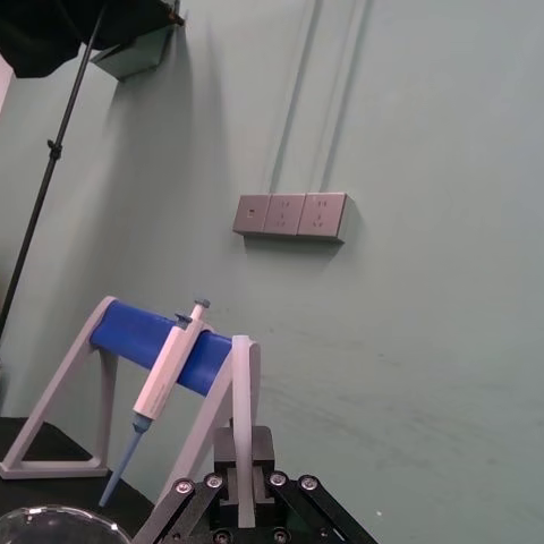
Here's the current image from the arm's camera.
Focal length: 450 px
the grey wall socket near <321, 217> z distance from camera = 855 mm
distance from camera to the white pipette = 497 mm
